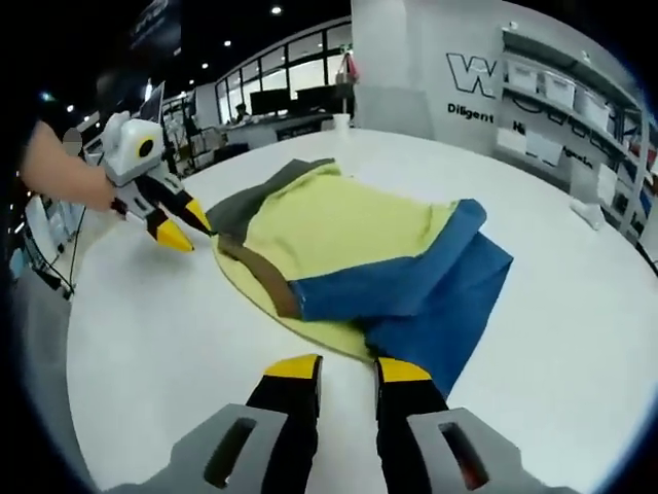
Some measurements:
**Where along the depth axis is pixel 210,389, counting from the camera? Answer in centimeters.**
11.4 cm

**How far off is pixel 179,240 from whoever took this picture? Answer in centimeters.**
19.2 cm

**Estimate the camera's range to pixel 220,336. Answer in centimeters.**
15.0 cm

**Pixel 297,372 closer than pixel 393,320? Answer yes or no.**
yes

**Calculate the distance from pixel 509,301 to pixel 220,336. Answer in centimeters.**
26.0 cm

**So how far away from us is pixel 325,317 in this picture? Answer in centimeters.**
15.4 cm

